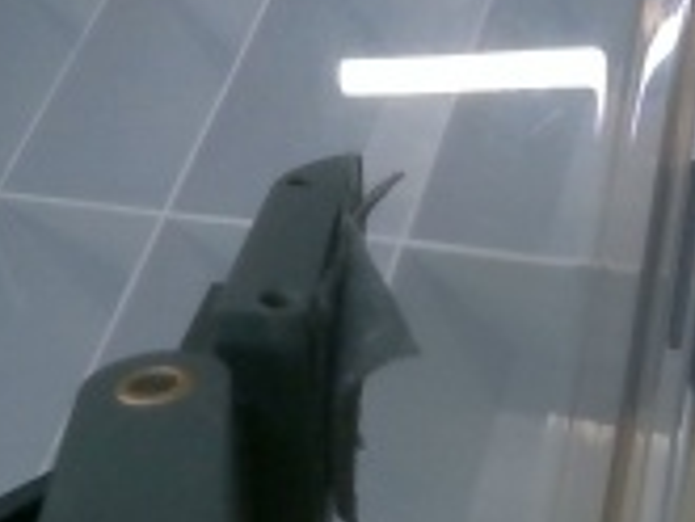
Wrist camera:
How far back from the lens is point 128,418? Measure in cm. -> 6.9 cm
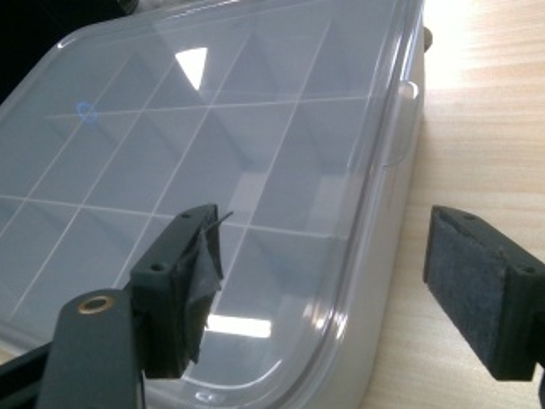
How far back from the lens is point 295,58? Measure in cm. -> 22.7 cm
